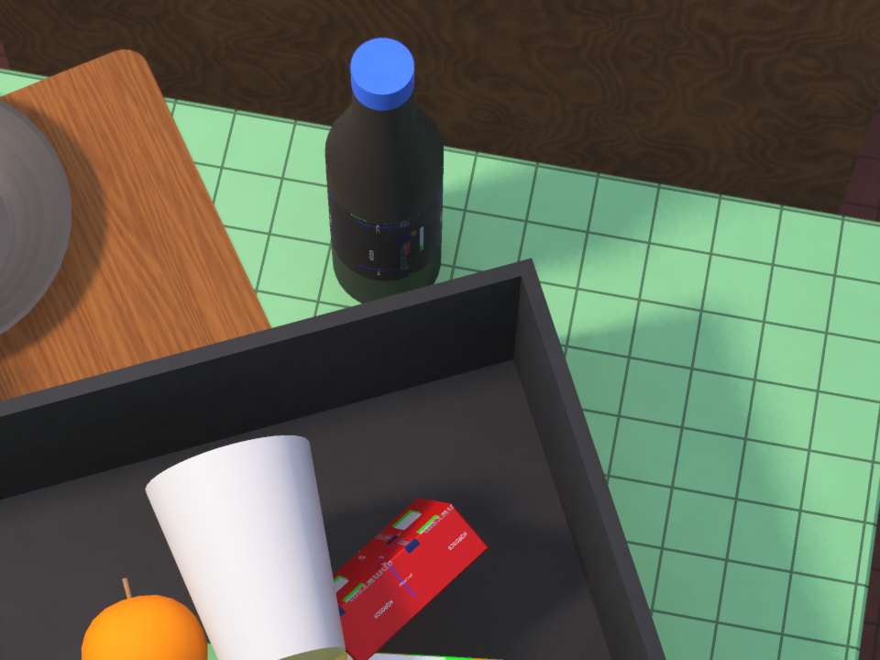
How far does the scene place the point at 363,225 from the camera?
4.551 ft

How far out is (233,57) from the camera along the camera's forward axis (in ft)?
7.100

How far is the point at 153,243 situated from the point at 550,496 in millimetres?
262

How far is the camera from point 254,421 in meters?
1.443

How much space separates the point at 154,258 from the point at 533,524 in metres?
0.258

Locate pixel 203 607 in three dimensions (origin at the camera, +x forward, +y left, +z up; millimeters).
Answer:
(1300, 113, -133)

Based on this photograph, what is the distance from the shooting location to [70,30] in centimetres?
217.5

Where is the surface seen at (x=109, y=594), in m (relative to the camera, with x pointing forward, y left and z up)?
(1.422, 0.173, -0.138)

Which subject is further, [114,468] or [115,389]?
[114,468]

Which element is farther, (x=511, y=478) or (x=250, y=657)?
(x=511, y=478)

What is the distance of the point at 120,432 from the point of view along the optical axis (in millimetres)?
1401

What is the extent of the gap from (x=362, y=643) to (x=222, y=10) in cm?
86.3

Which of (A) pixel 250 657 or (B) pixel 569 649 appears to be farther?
(B) pixel 569 649

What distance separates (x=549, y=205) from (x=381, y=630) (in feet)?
0.947

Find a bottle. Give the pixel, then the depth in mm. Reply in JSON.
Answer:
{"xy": [384, 180], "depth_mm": 1345}

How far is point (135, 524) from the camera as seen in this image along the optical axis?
4.712ft

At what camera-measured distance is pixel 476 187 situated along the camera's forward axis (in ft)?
4.968

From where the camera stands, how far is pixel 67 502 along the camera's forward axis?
1.440 metres
